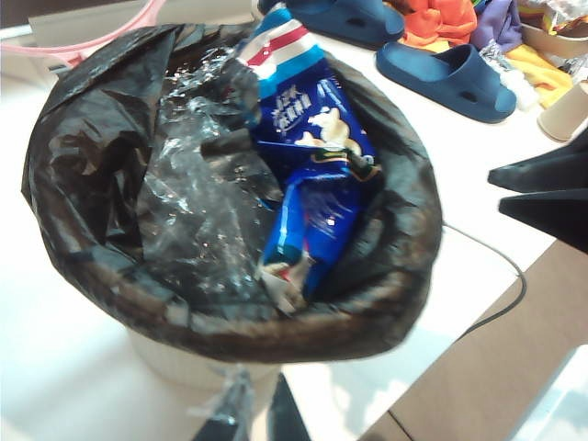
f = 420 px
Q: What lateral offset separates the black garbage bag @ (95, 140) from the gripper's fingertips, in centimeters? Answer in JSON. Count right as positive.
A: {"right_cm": -10.5}
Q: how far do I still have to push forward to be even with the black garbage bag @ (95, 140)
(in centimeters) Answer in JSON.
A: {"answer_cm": 15.6}
